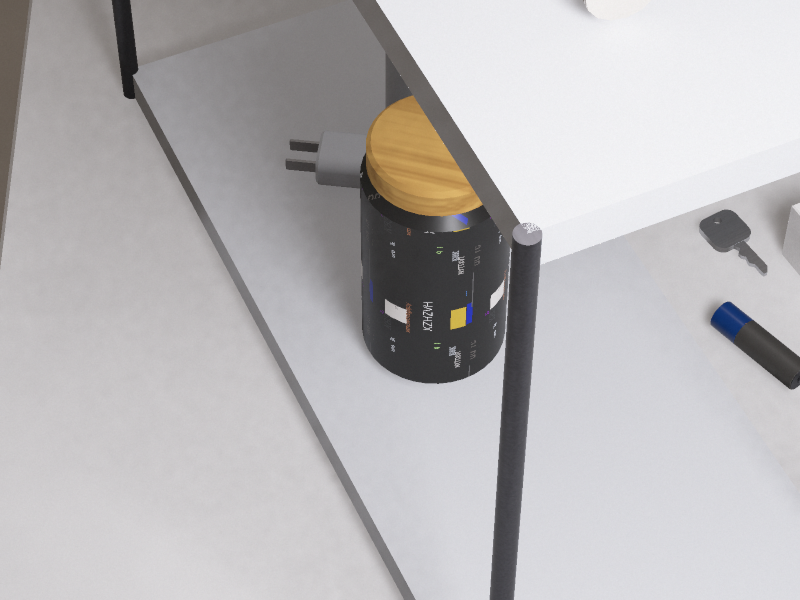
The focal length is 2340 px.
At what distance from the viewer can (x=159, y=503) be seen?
3.371 ft

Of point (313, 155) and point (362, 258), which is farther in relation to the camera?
point (313, 155)

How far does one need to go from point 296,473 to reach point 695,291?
213 mm

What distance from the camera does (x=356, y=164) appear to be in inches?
43.61

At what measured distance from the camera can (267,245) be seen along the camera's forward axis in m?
1.099

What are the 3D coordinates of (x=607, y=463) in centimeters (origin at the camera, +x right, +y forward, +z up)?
(9.1, 102.1, -7.1)

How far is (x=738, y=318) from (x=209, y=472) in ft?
0.828

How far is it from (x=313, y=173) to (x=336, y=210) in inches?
1.03

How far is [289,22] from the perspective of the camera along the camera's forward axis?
1.193 metres

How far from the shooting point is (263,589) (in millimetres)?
1000

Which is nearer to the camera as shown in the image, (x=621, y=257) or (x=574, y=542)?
(x=574, y=542)

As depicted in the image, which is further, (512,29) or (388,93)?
(388,93)

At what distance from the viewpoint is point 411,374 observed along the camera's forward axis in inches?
40.87

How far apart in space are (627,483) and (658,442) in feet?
0.087

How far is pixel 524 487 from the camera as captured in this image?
101.3cm

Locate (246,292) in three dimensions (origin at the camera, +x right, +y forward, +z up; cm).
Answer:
(-7.1, 108.8, 0.3)

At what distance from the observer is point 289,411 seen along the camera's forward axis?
105.9 cm
